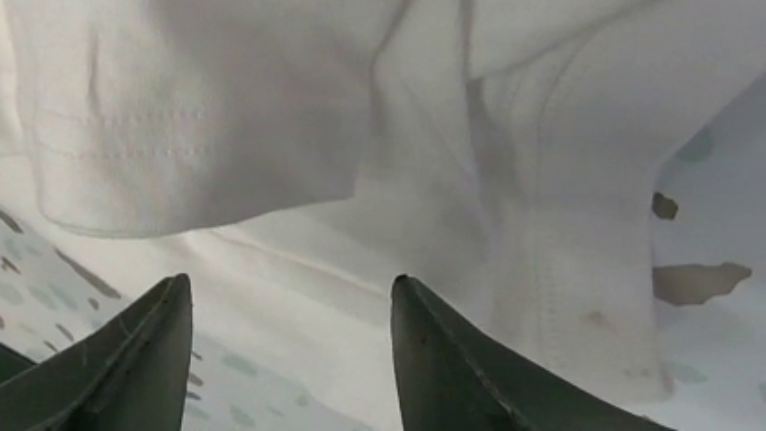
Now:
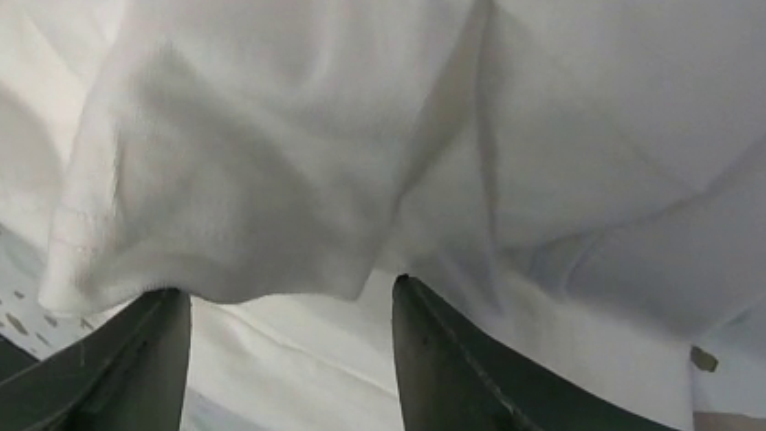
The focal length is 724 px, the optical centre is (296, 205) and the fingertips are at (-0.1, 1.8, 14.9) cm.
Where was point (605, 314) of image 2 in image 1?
[573, 159]
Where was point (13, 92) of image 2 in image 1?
out of view
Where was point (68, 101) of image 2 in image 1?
out of view
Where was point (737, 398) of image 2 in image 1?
[694, 248]
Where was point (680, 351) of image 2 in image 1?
[643, 199]
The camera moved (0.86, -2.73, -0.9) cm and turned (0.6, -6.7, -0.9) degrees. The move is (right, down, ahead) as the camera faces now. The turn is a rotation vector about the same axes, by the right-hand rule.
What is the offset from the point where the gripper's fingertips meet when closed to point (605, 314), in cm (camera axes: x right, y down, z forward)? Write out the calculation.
Same point in image 1: (573, 159)
Lens distortion: small
Without the rotation = (573, 159) rotated by (-0.6, 6.7, 0.9) degrees = (676, 170)
Disparity in y = 170 − 314 = -144 px
Pixels from centre = 170 − 205 = -35 px
Depth = (focal length × move down − pixels from centre × move ahead) / disparity = (724 × (-2.73) − (-35) × (-0.9)) / (-144) = (-1976.52 − 31.5) / (-144) = -2008.02 / (-144) = 13.9 cm
Right of the camera = (x − centre x) × depth / focal length = (605 − 296) × 13.9 / 724 = 5.9 cm
Down from the camera = (y − centre y) × depth / focal length = (314 − 205) × 13.9 / 724 = 2.1 cm
Offset = (right, down, depth) − fingertips = (5.9, 2.1, 13.9) − (-0.1, 1.8, 14.9) = (6.0, 0.3, -1.0) cm
Between the fingers? no
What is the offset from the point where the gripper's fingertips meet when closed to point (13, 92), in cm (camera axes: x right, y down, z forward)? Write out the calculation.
Same point in image 1: out of view, so can't triangulate
Estimated depth ≈ 18.7 cm
Right of the camera = (x − centre x) × depth / focal length = (13 − 296) × 18.7 / 724 = -7.3 cm
Down from the camera = (y − centre y) × depth / focal length = (92 − 205) × 18.7 / 724 = -2.9 cm
Offset = (right, down, depth) − fingertips = (-7.3, -2.9, 18.7) − (-0.1, 1.8, 14.9) = (-7.2, -4.7, 3.8) cm
Between the fingers? no
